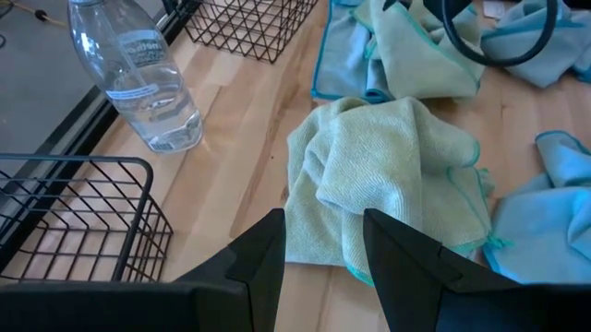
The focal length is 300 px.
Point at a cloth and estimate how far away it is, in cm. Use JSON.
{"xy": [380, 157], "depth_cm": 24.6}
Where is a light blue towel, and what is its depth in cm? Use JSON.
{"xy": [542, 215], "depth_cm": 32.6}
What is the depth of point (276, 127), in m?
0.419
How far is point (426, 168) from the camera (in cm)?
27.8
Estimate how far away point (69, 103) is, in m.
1.627
